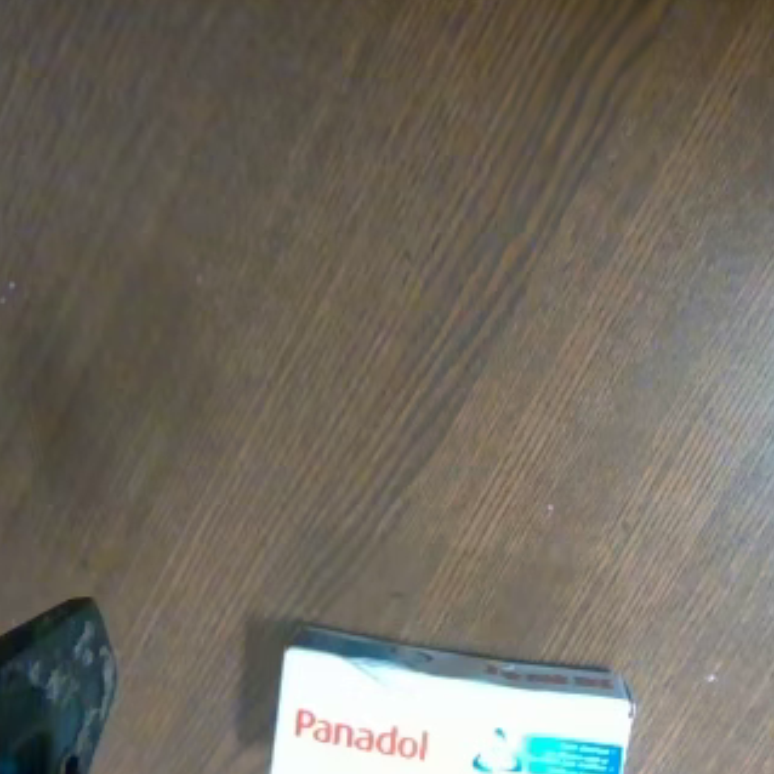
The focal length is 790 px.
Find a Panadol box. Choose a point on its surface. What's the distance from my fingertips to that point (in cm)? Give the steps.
Where the fingertips would meet: at (488, 645), depth ≈ 9.5 cm
Panadol box: at (403, 719), depth ≈ 26.7 cm
Ahead = object depth - fingertip depth = 26.7 - 9.5 = 17.2 cm
Right of the fingertips ≈ -2.9 cm
Down from the fingertips ≈ 8.9 cm
Straight-line distance = √(ahead² + right² + down²) = √(17.2² + (-2.9)² + 8.9²) = 19.6 cm
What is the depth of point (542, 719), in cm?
26.5
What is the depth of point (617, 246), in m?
0.28
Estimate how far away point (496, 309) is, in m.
0.29
